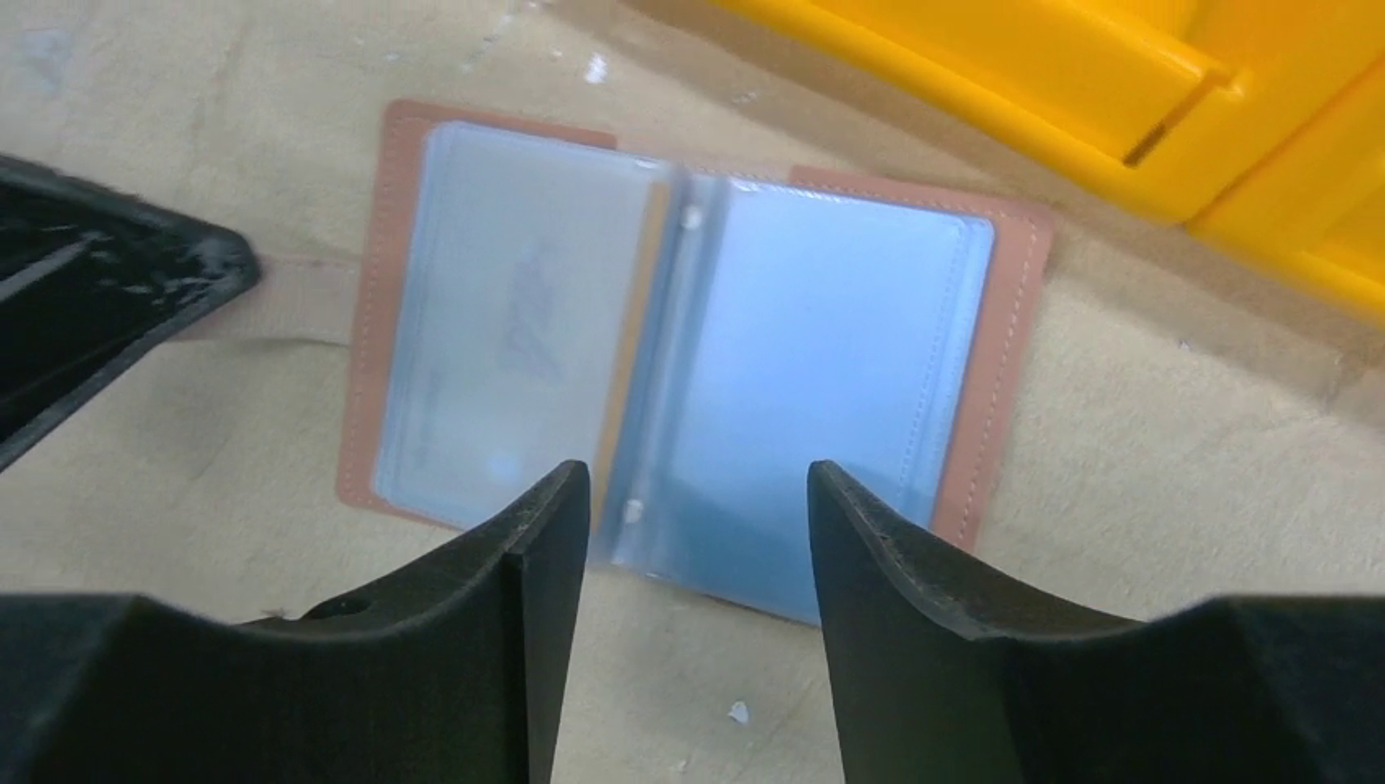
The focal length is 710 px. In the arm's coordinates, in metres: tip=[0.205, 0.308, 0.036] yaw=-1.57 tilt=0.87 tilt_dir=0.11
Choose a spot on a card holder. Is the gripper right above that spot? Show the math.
Card holder: at (650, 317)
Going straight down, the gripper lands at: (708, 466)
Gap right in the image: about -0.013 m
Gap up in the image: about 0.035 m
Image right, in the arm's axes = (cos(yaw), sin(yaw)) = (cos(-1.57), sin(-1.57)) = (0.001, -1.000)
Image up, in the arm's axes = (-sin(yaw), cos(yaw)) = (1.000, 0.001)
Move = gap right * image right + gap up * image up = -0.013 * (0.001, -1.000) + 0.035 * (1.000, 0.001) = (0.035, 0.013) m
Target = tip + move = (0.205, 0.308) + (0.035, 0.013) = (0.240, 0.321) m
Distance to move = sqrt(0.035^2 + 0.013^2) = 0.037 m
Lined up (within 0.02 m)? 0.037 >= 0.02, so no
